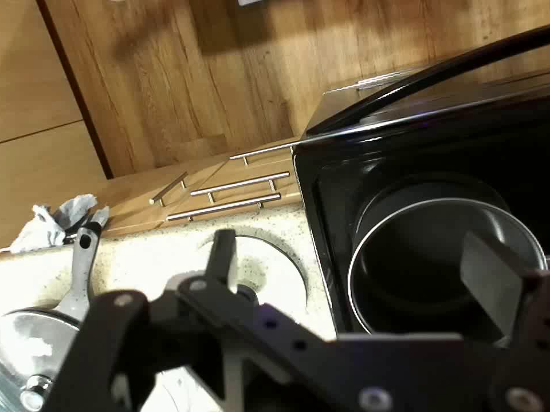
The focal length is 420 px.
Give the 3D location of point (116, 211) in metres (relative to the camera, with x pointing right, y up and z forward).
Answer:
(-0.323, -0.011, 0.855)

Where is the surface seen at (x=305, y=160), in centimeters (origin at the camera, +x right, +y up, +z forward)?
(3.7, 5.5, 50.6)

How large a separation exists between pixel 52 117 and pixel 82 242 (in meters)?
0.810

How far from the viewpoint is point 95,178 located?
147.2 cm

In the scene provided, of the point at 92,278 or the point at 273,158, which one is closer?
the point at 92,278

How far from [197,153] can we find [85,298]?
87.1cm

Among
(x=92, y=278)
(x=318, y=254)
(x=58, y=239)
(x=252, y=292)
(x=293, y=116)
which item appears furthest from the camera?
(x=293, y=116)

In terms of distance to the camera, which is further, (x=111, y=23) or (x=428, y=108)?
(x=111, y=23)

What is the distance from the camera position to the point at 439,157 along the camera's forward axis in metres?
0.487

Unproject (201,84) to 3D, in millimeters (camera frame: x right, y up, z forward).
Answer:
(-246, 406, 1406)

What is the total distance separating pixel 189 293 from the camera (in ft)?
0.367

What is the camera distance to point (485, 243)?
146mm

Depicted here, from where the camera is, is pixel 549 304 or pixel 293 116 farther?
pixel 293 116

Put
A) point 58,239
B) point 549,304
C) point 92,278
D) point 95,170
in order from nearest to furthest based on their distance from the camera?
point 549,304 → point 92,278 → point 58,239 → point 95,170

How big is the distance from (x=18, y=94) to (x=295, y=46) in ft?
2.685

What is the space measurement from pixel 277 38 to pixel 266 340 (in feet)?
4.392

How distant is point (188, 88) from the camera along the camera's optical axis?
1419 millimetres

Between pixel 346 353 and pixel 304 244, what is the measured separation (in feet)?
1.714

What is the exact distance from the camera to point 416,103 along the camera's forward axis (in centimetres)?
53.9

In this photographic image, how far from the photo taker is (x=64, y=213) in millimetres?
818

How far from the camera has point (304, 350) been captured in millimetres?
85

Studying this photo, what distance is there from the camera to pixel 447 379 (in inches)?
3.36

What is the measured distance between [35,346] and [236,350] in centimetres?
78.4
